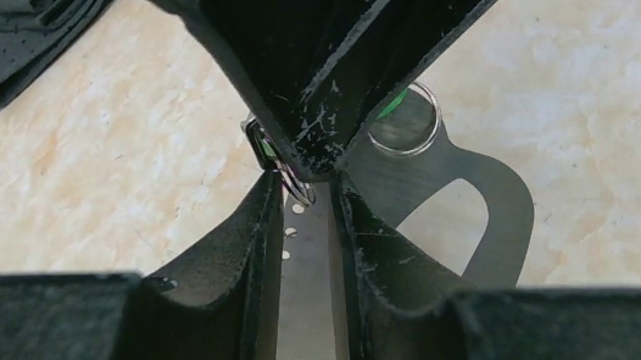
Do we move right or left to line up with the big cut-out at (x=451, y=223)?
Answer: right
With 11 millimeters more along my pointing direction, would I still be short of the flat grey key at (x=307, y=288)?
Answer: yes
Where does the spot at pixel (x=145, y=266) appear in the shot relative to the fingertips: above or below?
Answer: below
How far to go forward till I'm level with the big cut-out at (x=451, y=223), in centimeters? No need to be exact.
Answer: 4
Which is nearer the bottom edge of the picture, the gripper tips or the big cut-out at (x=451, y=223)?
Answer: the big cut-out at (x=451, y=223)
